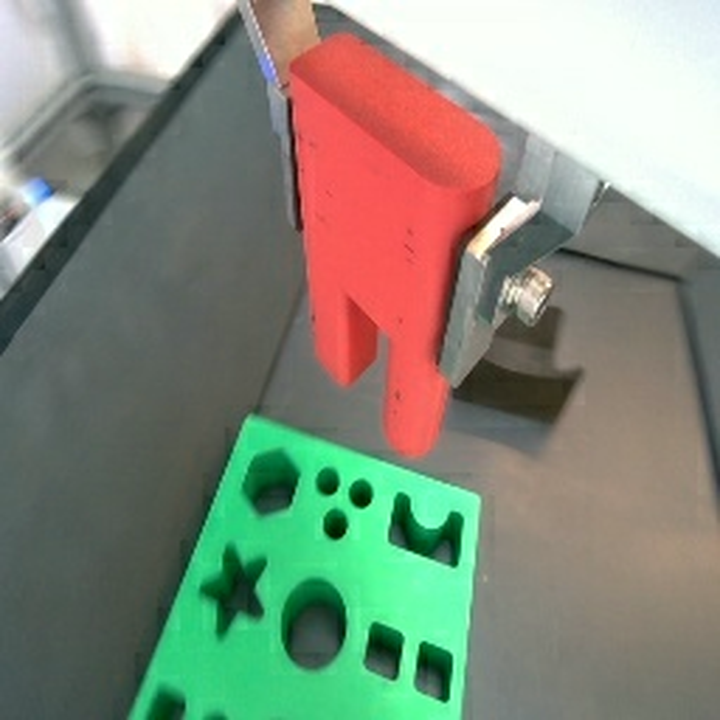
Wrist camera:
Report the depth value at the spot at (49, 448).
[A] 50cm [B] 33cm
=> B
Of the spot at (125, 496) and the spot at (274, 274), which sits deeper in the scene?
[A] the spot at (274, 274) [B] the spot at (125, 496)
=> A
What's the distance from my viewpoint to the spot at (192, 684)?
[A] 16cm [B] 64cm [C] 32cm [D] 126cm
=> C
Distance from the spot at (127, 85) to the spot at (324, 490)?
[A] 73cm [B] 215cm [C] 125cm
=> A
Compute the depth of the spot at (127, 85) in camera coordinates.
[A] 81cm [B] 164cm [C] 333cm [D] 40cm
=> A
